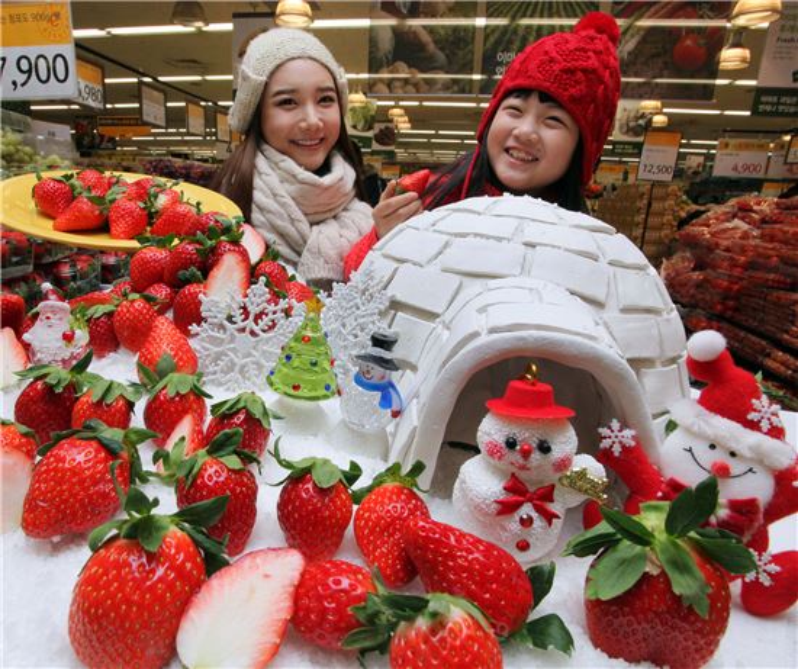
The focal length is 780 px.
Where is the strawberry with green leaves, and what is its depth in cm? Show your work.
Pixel: (80, 479)
Edges: (25, 533), (140, 428)
Span in the image = sqrt((140 - 25)^2 + (533 - 428)^2) = 156 px
Real span ≈ 5.8 cm
Distance = focal length * real span / span in the image = 780 * 5.8 / 156 = 29.0 cm
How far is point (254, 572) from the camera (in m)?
0.26
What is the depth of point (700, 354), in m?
0.28
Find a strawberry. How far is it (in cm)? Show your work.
Pixel: (425, 631)
Edges: (357, 617), (499, 646)
Span in the image = sqrt((499 - 357)^2 + (646 - 617)^2) = 145 px
Real span ≈ 4.3 cm
Distance = focal length * real span / span in the image = 780 * 4.3 / 145 = 23.1 cm
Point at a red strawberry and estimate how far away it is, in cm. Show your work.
Pixel: (660, 581)
Edges: (630, 661), (708, 478)
Span in the image = sqrt((708 - 630)^2 + (661 - 478)^2) = 199 px
Real span ≈ 6.4 cm
Distance = focal length * real span / span in the image = 780 * 6.4 / 199 = 25.1 cm
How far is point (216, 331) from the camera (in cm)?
43.5
